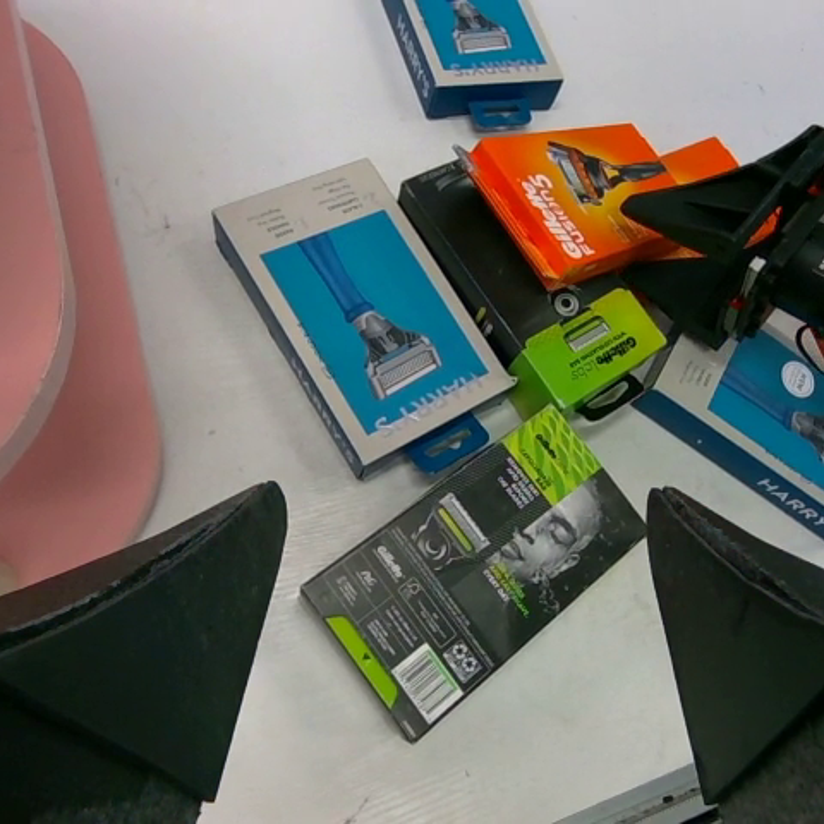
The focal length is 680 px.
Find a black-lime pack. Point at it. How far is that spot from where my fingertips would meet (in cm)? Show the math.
Where the fingertips would meet: at (468, 497), depth ~ 14.9 cm
Black-lime pack: at (474, 584), depth ~ 36.2 cm
Ahead = object depth - fingertip depth = 36.2 - 14.9 = 21.3 cm
Right of the fingertips ~ -0.4 cm
Down from the fingertips ~ 7.1 cm
Straight-line distance = sqrt(ahead**2 + right**2 + down**2) = sqrt(21.3**2 + (-0.4)**2 + 7.1**2) = 22.5 cm
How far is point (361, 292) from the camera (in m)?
0.425
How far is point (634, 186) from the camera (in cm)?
47.8
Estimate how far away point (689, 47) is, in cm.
64.7
